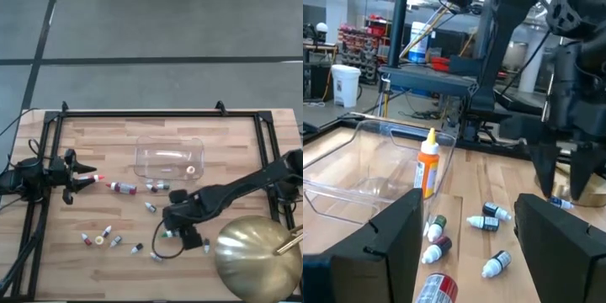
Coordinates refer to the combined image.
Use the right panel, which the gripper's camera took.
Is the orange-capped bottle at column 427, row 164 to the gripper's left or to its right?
left
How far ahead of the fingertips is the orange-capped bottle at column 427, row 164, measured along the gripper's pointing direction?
approx. 8.9 in
